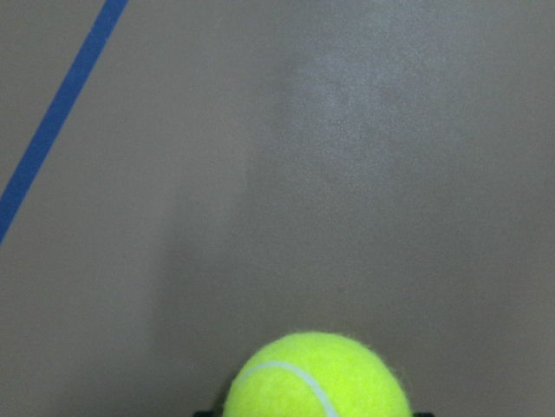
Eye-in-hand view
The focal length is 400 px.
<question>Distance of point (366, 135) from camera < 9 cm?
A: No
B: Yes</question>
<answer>A</answer>
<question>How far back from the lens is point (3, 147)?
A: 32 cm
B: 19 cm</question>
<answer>B</answer>
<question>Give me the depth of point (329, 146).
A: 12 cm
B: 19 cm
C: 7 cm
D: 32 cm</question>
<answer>B</answer>
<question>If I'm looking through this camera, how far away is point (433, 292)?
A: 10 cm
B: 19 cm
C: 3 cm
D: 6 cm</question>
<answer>B</answer>
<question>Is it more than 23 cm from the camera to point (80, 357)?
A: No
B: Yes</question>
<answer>A</answer>
